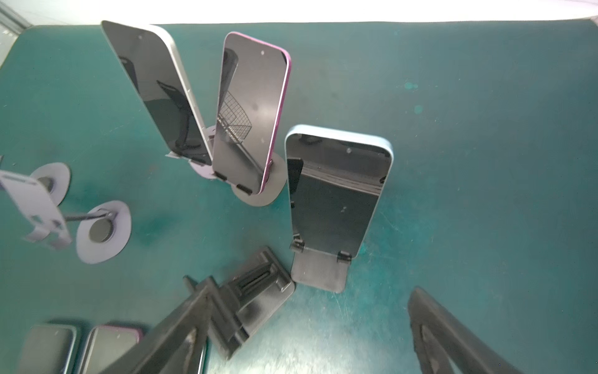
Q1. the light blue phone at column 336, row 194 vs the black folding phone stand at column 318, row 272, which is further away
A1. black folding phone stand

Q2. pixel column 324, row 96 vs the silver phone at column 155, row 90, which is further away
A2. pixel column 324, row 96

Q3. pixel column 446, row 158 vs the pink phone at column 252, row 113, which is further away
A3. pixel column 446, row 158

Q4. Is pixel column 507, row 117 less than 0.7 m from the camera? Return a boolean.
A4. True

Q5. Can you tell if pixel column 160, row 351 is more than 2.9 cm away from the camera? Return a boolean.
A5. True

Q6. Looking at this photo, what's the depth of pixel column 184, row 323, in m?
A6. 0.078

